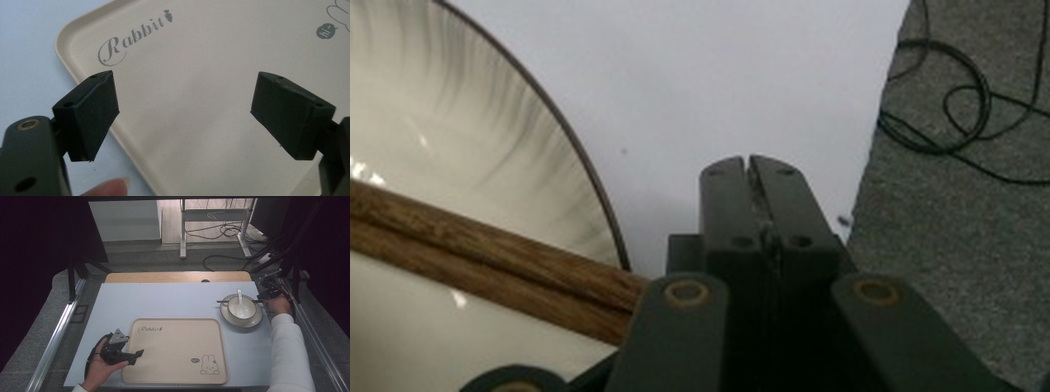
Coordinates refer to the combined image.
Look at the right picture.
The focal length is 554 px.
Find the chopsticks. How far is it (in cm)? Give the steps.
Location: (391, 222)
Edge pixels: (382, 262), (405, 199)
Size in pixels = √((405 - 382)² + (262 - 199)²) = 67 px
Real size ≈ 1.5 cm
Distance from the camera = focal length × real size / size in pixels = 554 × 1.5 / 67 = 12.4 cm
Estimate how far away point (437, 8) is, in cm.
11.6
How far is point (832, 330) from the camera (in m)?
0.073
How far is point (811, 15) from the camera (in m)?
0.151
